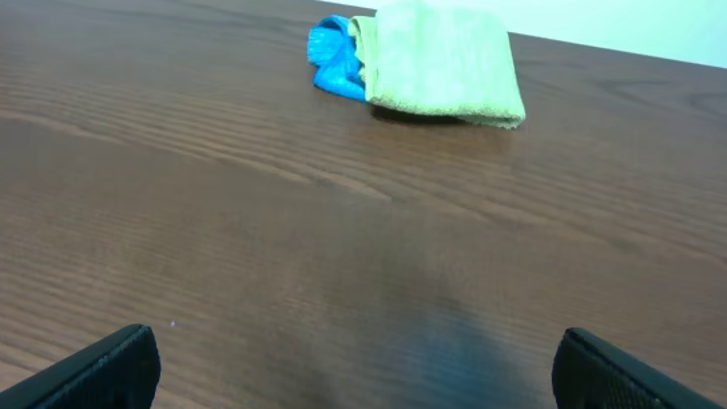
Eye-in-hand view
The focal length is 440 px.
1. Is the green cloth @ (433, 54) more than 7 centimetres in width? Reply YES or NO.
YES
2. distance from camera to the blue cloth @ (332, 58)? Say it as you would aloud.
Forty-two centimetres
